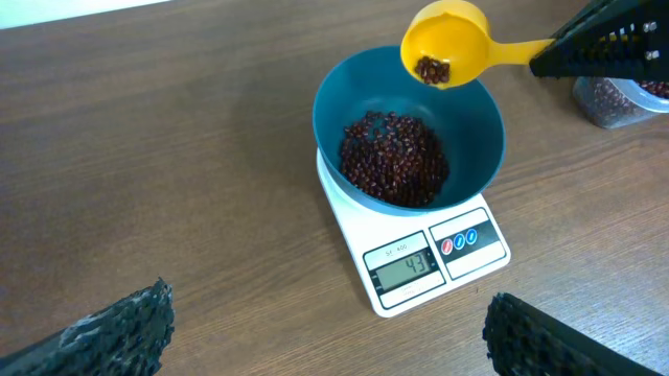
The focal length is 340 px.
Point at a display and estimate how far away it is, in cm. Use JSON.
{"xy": [410, 266], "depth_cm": 32.7}
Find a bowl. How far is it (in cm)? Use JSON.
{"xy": [368, 84], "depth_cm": 35.0}
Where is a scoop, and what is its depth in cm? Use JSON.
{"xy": [446, 37], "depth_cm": 24.8}
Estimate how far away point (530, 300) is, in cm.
34.3
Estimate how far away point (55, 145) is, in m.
0.367
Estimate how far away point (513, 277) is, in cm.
35.1
